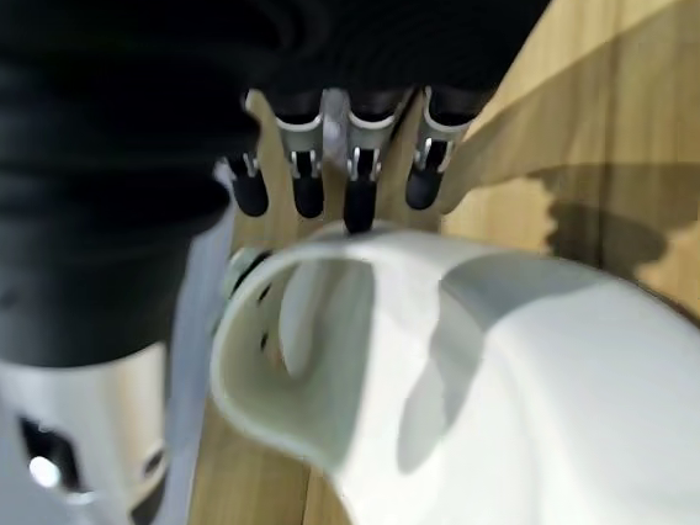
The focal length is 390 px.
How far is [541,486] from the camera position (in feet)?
0.291

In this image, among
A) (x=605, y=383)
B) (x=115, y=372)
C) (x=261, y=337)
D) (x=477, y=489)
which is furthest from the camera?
(x=261, y=337)

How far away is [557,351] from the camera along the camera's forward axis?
0.097 meters

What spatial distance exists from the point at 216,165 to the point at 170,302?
0.024 metres

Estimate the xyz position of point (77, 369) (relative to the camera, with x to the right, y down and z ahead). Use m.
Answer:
(-0.043, 0.017, 0.060)

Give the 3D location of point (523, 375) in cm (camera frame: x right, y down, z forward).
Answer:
(4.3, 2.8, 9.7)

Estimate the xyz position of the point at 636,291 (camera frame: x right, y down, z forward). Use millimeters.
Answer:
(79, 8, 108)

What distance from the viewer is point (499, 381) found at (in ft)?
0.405

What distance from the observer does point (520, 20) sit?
0.068 meters

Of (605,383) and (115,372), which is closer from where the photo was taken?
(115,372)

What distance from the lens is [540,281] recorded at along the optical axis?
0.369 ft

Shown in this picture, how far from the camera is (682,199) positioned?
0.121 metres

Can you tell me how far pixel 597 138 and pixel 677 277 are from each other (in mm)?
56

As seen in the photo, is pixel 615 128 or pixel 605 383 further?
pixel 615 128

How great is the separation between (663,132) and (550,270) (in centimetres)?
6.0

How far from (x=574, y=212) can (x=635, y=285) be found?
0.034 metres

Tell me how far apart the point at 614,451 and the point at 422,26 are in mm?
90

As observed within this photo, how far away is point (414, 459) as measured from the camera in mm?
155

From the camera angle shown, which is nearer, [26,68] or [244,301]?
[26,68]

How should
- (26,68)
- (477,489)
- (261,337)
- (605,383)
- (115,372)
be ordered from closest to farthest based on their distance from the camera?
1. (26,68)
2. (115,372)
3. (605,383)
4. (477,489)
5. (261,337)

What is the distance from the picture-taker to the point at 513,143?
0.572ft

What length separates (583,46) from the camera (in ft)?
0.491
